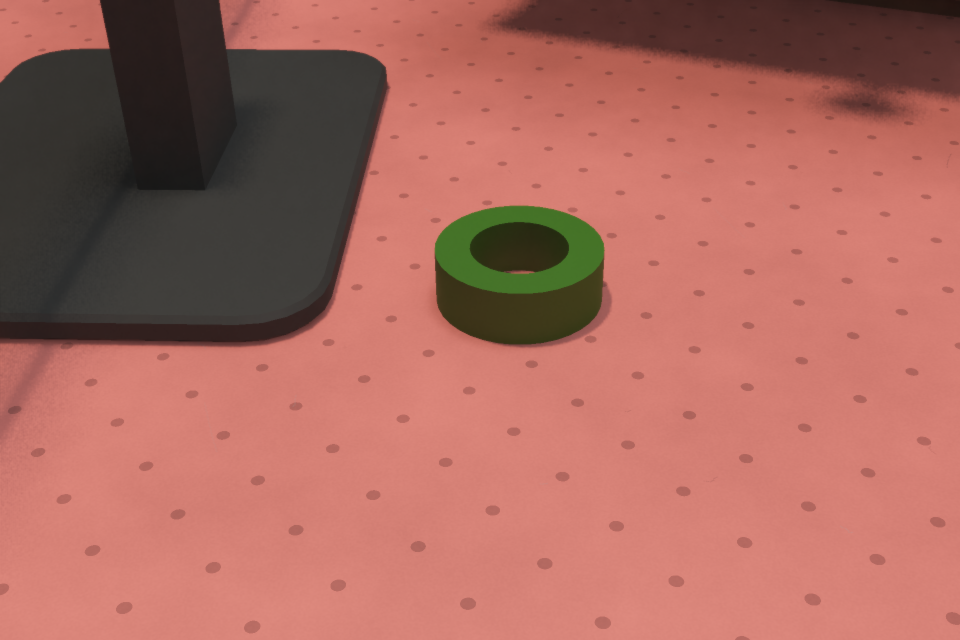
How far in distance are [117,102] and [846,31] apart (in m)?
0.346

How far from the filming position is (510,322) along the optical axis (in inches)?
14.30

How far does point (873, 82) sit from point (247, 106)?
0.905ft

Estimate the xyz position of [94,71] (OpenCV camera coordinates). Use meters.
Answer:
(-0.171, -0.111, 0.525)

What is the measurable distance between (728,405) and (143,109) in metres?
0.227

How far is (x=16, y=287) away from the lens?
38.0 cm

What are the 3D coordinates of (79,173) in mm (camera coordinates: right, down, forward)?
(-151, -55, 445)

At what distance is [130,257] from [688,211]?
199mm

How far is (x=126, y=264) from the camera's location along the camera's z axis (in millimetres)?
391

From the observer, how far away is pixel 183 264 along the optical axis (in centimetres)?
39.0

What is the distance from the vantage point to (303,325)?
37.4cm

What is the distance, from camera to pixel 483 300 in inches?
14.23

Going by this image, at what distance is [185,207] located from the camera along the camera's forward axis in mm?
422

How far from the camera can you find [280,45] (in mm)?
574

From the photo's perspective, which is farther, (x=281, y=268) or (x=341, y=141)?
(x=341, y=141)

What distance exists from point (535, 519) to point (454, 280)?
0.298 feet

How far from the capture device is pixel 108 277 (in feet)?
1.261

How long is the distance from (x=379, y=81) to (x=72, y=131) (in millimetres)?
129

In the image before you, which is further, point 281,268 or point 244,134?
point 244,134

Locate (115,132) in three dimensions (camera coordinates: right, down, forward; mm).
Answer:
(-146, -75, 474)

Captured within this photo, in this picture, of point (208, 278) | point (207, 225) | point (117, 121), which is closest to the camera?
point (208, 278)

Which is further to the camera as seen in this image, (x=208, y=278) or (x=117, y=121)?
(x=117, y=121)

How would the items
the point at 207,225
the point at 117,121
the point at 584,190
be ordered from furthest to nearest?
the point at 117,121, the point at 584,190, the point at 207,225
